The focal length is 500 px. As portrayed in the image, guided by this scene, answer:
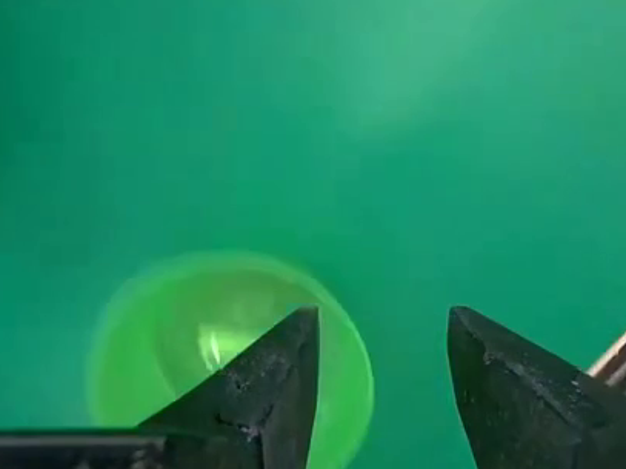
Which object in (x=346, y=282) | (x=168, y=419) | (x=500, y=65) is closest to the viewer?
(x=168, y=419)

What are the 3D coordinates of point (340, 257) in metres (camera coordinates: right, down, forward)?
(0.014, 0.012, 0.249)

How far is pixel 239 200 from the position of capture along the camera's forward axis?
24.1 cm

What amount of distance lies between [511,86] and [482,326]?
17.1 cm

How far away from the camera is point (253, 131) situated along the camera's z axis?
0.761ft

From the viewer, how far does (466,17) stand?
219mm

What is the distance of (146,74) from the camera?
22.5 cm

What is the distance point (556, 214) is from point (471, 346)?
0.184 metres

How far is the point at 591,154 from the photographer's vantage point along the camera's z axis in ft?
0.772

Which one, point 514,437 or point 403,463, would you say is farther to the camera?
point 403,463

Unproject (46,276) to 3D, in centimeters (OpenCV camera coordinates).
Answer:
(-13.0, 2.0, 25.0)

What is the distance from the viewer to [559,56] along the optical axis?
22.3cm

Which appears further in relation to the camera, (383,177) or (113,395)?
(113,395)

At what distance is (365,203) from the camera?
24.1 centimetres

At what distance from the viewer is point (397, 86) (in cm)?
22.7

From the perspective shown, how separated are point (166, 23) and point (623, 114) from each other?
0.704 feet

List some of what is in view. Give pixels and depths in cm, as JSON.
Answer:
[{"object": "lime green bowl", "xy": [205, 351], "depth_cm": 26.1}]

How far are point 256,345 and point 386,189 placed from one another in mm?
166
